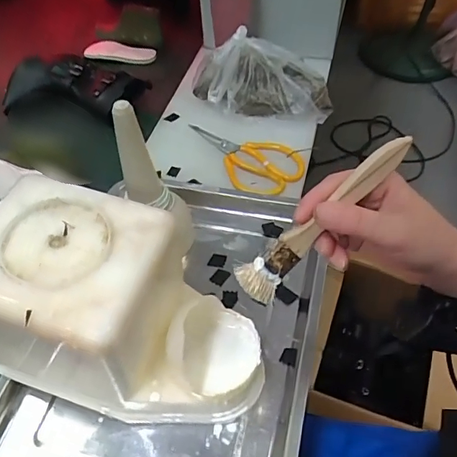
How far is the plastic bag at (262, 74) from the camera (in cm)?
70.5
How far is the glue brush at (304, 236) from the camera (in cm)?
30.1
